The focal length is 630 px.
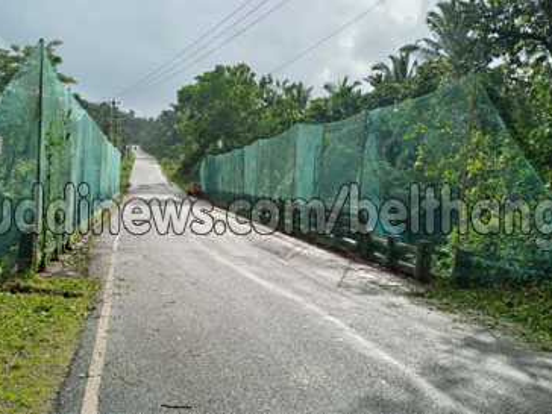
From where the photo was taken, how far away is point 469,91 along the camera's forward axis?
10962 millimetres

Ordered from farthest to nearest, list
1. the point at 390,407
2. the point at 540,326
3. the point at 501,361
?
the point at 540,326, the point at 501,361, the point at 390,407

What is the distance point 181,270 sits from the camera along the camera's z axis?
434 inches

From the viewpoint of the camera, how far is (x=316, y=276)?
11.2m

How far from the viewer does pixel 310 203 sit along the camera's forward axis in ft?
59.1

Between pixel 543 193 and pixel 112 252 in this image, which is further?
pixel 112 252

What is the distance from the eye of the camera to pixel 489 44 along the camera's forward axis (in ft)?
74.4

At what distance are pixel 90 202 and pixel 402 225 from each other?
29.8ft

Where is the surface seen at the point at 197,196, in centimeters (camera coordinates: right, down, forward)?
(-589, -80, 4734)

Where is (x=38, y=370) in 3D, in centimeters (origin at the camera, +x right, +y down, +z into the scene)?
(-197, 136, 513)

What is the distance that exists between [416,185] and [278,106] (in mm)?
52195

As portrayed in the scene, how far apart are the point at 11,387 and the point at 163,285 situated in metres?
4.80

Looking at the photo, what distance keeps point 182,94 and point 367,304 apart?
186ft

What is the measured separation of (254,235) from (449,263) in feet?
26.3

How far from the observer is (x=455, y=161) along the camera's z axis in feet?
36.7

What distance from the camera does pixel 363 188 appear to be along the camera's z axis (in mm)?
14229

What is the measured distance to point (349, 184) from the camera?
1521cm

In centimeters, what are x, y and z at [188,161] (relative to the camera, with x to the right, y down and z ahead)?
(-1018, -531, 7325)

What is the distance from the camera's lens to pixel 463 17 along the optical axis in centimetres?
2261

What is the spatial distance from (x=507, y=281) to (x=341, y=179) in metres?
5.87

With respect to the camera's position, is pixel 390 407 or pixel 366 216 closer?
pixel 390 407

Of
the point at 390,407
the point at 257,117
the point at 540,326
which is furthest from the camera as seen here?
the point at 257,117

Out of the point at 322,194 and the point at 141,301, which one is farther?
the point at 322,194
